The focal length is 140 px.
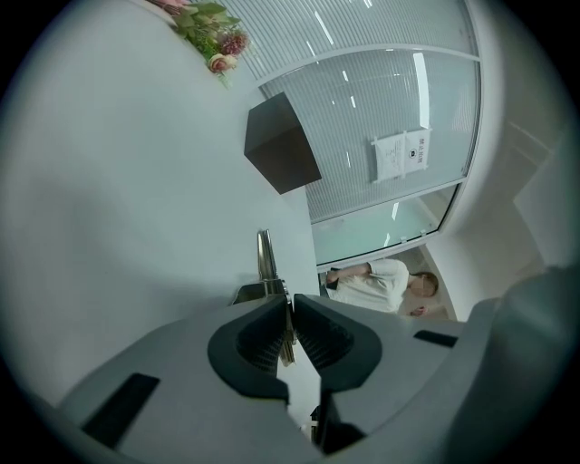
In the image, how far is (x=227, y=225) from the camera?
0.417 ft

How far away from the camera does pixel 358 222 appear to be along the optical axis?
55.21 inches

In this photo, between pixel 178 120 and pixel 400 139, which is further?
pixel 400 139

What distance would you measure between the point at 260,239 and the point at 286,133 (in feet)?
0.500

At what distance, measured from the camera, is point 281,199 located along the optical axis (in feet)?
0.963

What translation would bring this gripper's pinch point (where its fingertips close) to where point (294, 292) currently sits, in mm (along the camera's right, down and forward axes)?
(3, 54, 112)

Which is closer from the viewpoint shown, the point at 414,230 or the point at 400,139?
the point at 400,139

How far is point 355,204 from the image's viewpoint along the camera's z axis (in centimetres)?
108.8

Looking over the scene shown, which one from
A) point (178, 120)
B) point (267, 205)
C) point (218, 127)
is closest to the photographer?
point (178, 120)

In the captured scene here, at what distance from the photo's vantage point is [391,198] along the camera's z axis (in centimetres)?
101.4

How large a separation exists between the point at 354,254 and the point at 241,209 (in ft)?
6.608

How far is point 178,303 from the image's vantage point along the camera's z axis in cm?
6.4

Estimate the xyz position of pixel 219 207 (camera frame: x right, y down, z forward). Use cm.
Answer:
(-6.6, -2.2, 12.3)

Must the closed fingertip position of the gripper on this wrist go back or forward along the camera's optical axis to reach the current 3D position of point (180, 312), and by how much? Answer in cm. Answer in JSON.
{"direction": "back", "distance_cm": 4.7}

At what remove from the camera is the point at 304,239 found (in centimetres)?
38.6

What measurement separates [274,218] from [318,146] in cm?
73.9

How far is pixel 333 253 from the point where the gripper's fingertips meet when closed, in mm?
1883

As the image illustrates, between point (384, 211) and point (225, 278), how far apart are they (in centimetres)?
157.8

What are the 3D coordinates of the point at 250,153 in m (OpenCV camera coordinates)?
(-0.058, -0.118, 0.193)

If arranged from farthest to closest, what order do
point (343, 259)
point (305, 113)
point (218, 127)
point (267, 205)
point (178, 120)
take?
1. point (343, 259)
2. point (305, 113)
3. point (267, 205)
4. point (218, 127)
5. point (178, 120)

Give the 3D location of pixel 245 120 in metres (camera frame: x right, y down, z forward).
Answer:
(-0.088, -0.223, 0.231)

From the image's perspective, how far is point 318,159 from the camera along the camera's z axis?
2.669ft

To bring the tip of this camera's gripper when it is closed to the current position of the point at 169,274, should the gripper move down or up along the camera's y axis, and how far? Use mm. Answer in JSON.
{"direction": "up", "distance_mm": 26}

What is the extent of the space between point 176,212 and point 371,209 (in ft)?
4.305

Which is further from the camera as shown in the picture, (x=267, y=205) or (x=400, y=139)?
(x=400, y=139)

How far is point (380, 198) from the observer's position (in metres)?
1.031

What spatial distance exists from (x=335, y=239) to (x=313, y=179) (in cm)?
150.6
